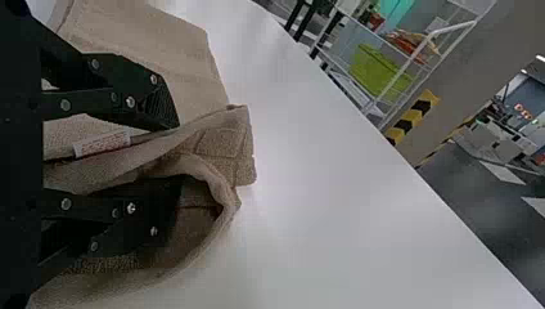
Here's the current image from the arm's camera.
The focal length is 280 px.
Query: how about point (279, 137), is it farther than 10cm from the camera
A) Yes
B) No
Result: A) Yes
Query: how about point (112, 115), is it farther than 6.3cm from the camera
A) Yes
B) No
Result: A) Yes
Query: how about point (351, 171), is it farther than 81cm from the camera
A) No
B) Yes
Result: A) No
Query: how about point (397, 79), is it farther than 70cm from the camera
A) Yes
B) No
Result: A) Yes
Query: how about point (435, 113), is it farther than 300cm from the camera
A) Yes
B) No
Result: B) No
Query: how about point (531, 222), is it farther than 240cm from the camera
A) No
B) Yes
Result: B) Yes
